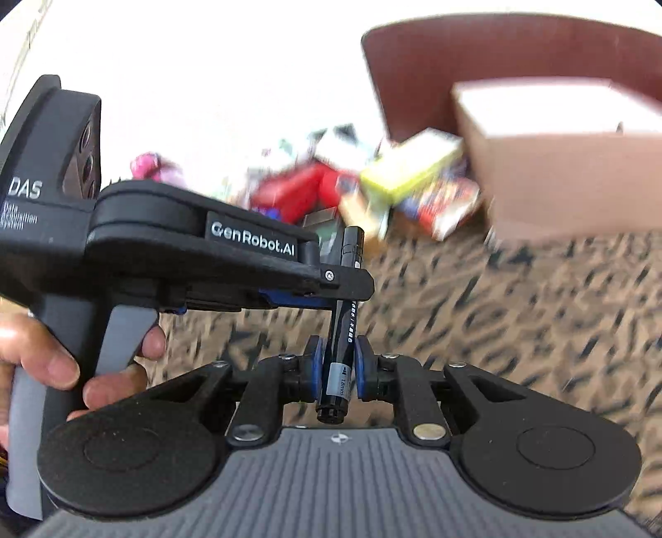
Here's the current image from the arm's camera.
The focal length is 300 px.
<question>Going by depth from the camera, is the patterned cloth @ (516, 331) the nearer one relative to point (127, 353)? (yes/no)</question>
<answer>No</answer>
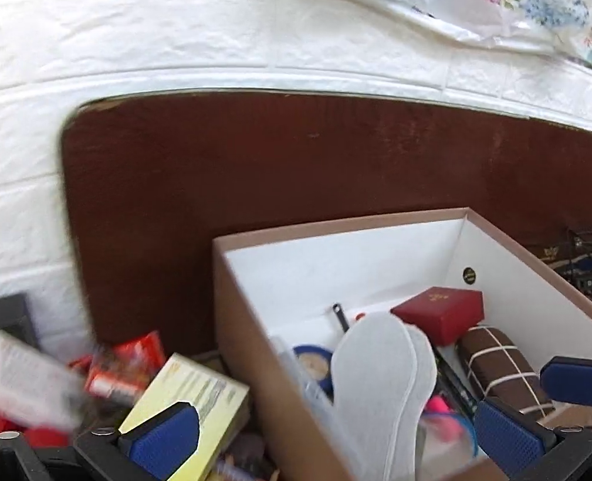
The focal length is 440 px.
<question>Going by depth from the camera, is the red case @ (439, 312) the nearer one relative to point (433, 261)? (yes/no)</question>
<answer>Yes</answer>
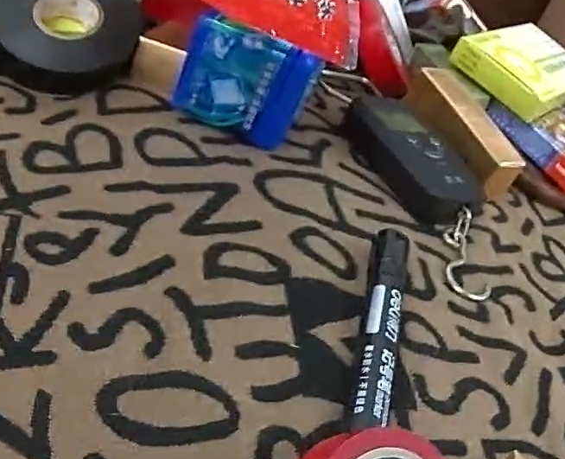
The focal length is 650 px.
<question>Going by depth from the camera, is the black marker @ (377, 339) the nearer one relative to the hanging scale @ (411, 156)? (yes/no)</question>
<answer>Yes</answer>
